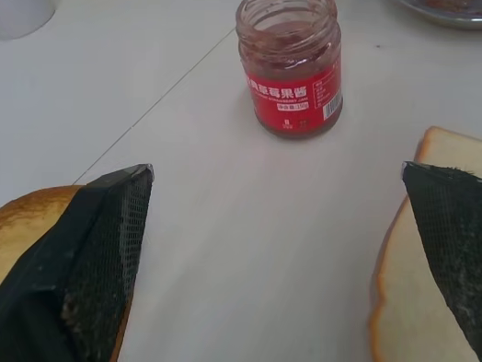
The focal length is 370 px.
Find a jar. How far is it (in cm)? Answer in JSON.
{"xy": [306, 44], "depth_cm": 17.7}
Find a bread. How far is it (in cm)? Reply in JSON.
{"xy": [415, 329], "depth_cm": 14.2}
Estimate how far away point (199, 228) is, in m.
0.208
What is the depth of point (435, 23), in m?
0.265
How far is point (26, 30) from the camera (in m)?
0.401
